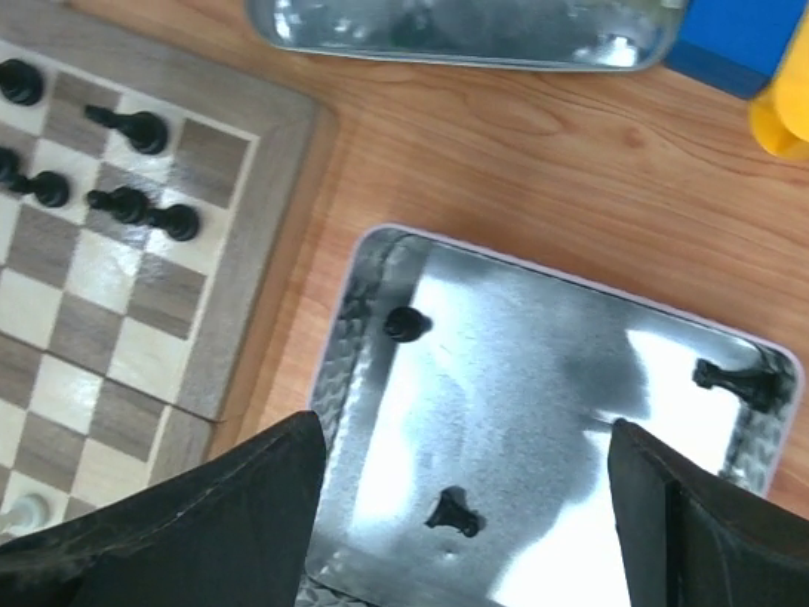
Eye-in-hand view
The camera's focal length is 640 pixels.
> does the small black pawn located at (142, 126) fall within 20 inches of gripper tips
Yep
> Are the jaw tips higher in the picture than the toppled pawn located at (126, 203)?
Nope
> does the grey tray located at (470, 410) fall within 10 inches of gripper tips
Yep
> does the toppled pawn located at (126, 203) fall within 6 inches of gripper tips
Nope
